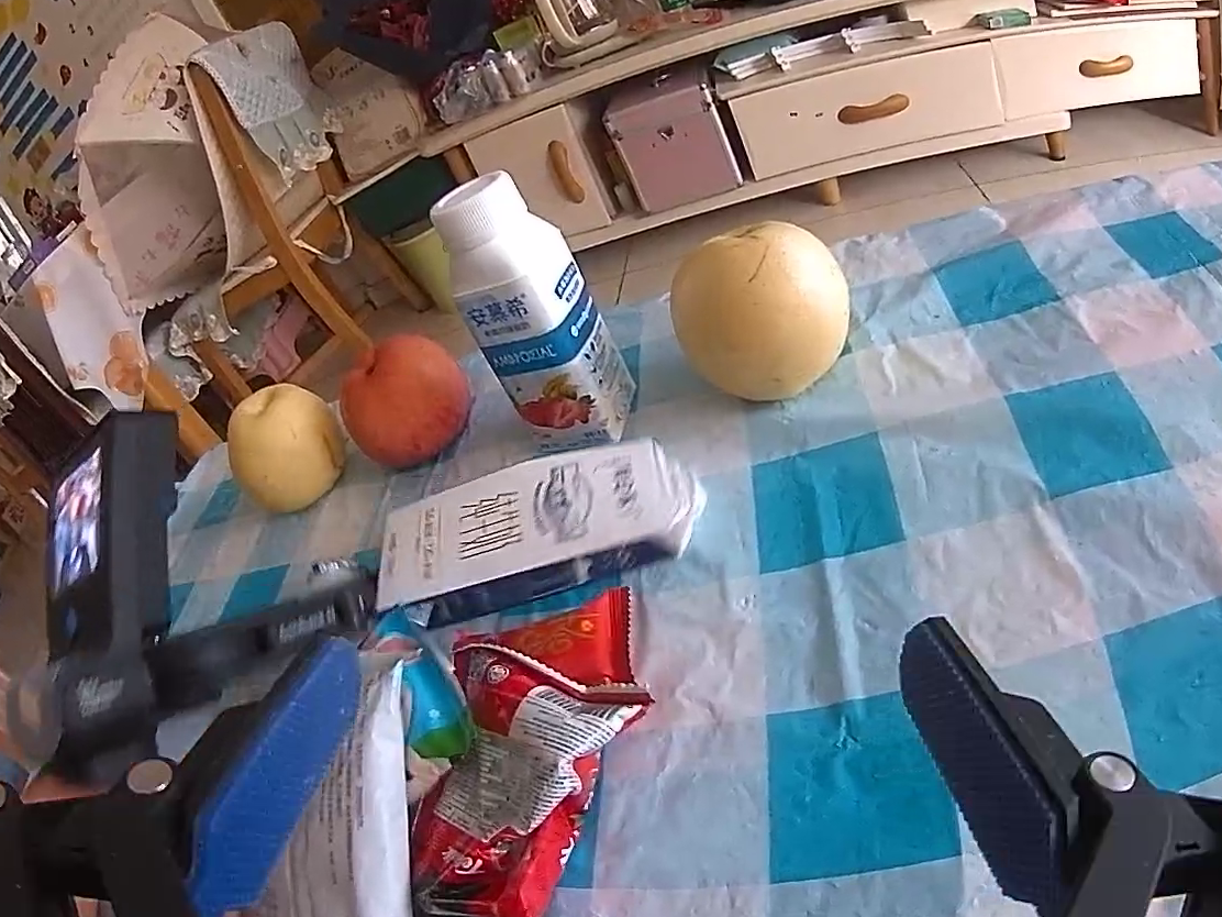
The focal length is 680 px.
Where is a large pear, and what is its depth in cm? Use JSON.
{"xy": [761, 310], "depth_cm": 26.4}
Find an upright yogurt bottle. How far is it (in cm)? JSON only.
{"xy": [530, 308], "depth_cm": 28.1}
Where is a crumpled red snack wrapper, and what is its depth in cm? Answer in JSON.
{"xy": [519, 781], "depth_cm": 19.1}
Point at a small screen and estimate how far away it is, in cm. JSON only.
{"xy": [101, 539], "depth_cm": 16.2}
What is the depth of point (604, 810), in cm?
19.6
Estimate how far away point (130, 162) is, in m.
1.076
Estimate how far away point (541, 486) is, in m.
0.278
